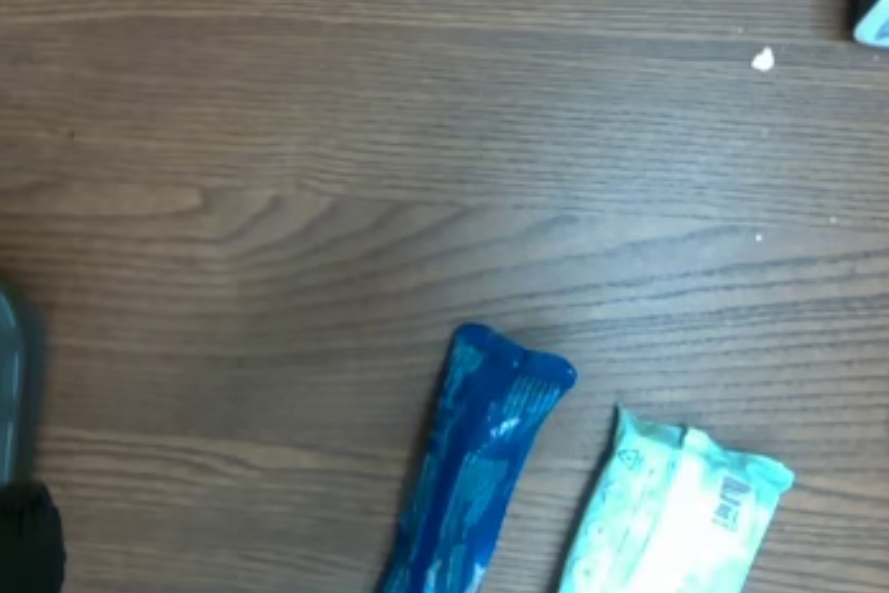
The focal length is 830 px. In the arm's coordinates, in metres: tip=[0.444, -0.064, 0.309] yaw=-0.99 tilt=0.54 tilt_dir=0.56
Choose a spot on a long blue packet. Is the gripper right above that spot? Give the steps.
Long blue packet: pixel (509, 384)
Going straight down, the gripper lands at: (475, 364)
Error right in the picture ≈ 0.015 m
Error up in the picture ≈ -0.008 m
Picture right, in the arm's axes = (cos(yaw), sin(yaw)) = (cos(-0.99), sin(-0.99)) = (0.549, -0.836)
Picture up, in the arm's axes = (-sin(yaw), cos(yaw)) = (0.836, 0.549)
Move = error right * picture right + error up * picture up = 0.015 * (0.549, -0.836) + (-0.008) * (0.836, 0.549) = (0.002, -0.017) m
Target = tip + move = (0.444, -0.064) + (0.002, -0.017) = (0.446, -0.081) m
Distance to move = sqrt(0.002^2 + (-0.017)^2) = 0.017 m
Lined up (within 0.02 m)? 0.017 < 0.02, so yes
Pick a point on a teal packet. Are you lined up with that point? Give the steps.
Teal packet: pixel (683, 502)
Going straight down, the gripper lands at: (475, 364)
Error right in the picture ≈ 0.094 m
Error up in the picture ≈ -0.059 m
Picture right, in the arm's axes = (cos(yaw), sin(yaw)) = (cos(-0.99), sin(-0.99)) = (0.549, -0.836)
Picture up, in the arm's axes = (-sin(yaw), cos(yaw)) = (0.836, 0.549)
Move = error right * picture right + error up * picture up = 0.094 * (0.549, -0.836) + (-0.059) * (0.836, 0.549) = (0.002, -0.111) m
Target = tip + move = (0.444, -0.064) + (0.002, -0.111) = (0.446, -0.175) m
Distance to move = sqrt(0.002^2 + (-0.111)^2) = 0.111 m
Lined up (within 0.02 m)? 0.111 >= 0.02, so no
